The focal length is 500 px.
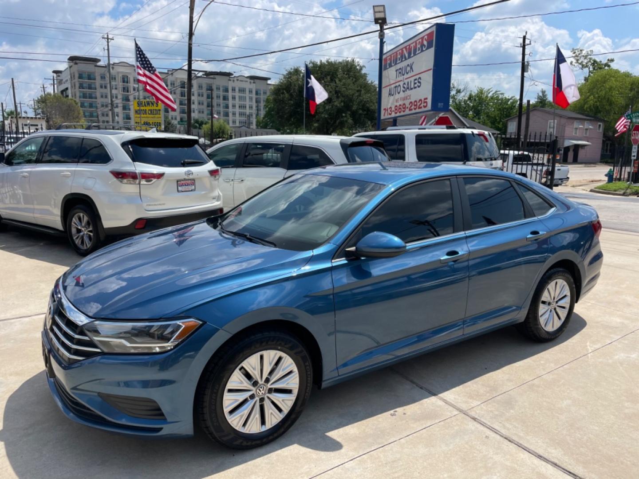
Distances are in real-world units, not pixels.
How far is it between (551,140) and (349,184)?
14.0 m

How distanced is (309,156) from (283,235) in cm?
466

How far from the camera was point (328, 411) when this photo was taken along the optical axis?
10.6 feet

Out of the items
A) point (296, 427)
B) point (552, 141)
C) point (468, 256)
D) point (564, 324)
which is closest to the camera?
point (296, 427)

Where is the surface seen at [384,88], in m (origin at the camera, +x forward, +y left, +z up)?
(16.77, -2.16, 5.04)

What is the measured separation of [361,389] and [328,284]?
103cm

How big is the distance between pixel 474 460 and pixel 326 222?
65.3 inches

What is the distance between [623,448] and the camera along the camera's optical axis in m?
2.91

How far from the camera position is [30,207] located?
24.5 feet

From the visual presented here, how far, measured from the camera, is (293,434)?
2957mm

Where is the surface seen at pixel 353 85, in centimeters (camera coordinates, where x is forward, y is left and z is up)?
(4425, -300, 1363)

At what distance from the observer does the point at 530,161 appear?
22953mm

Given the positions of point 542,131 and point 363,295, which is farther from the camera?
point 542,131

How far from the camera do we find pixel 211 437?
8.64 ft

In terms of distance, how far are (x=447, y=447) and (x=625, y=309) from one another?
351 cm

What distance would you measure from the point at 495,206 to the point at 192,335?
264cm

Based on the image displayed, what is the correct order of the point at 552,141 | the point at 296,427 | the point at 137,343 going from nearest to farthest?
the point at 137,343 < the point at 296,427 < the point at 552,141

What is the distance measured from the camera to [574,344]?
439 cm

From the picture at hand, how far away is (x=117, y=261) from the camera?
3.20m

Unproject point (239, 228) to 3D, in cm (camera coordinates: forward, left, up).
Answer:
(367, 58, 8)

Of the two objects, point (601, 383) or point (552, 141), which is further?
point (552, 141)

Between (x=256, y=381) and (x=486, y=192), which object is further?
(x=486, y=192)

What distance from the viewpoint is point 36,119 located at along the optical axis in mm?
56531
